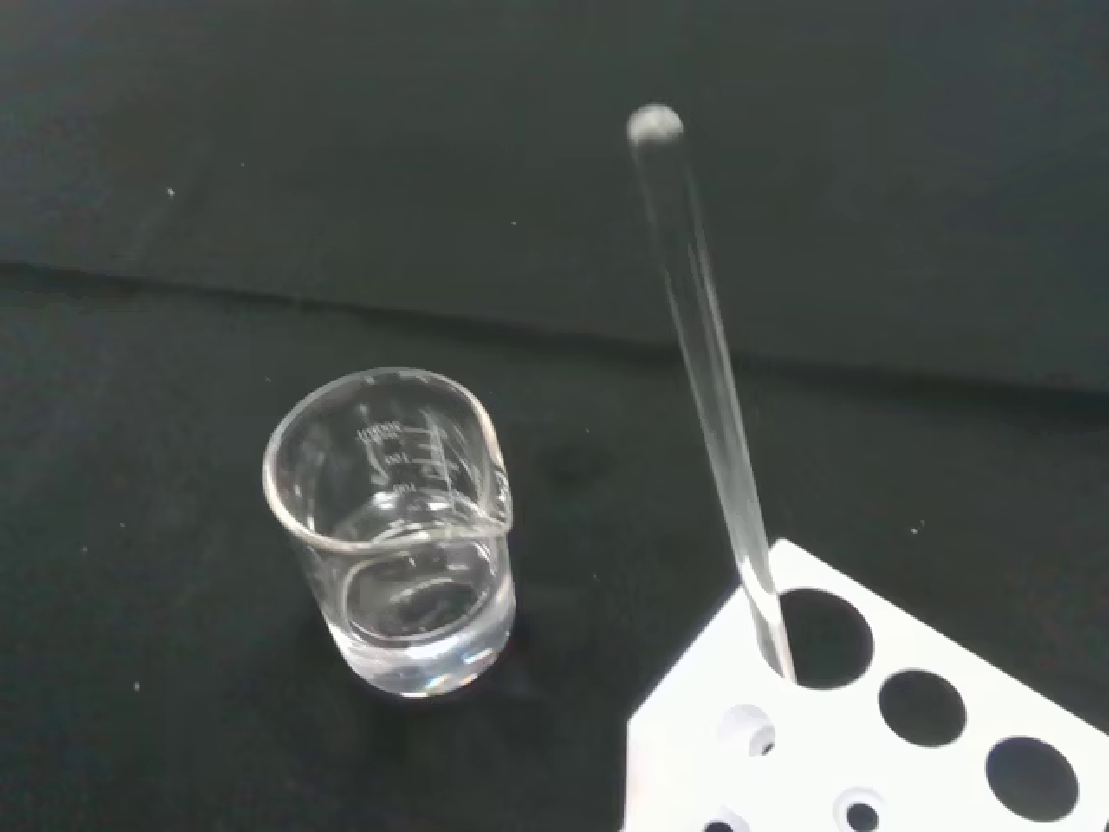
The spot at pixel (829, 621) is 9 cm above the table.
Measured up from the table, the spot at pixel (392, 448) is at 6 cm.
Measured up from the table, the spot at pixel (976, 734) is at 9 cm.
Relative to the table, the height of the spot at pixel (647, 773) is 8 cm.
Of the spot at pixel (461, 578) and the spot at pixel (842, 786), the spot at pixel (461, 578) is lower.
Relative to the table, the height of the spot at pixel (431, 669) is 2 cm.
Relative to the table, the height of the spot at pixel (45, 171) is 0 cm.
